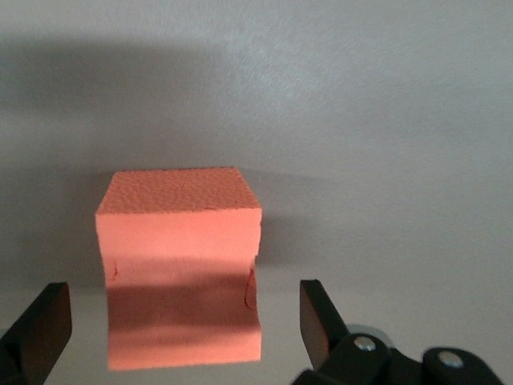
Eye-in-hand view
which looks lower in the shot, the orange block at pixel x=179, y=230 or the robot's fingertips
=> the robot's fingertips
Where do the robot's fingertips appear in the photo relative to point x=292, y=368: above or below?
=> above
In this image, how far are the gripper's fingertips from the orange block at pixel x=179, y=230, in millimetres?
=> 39
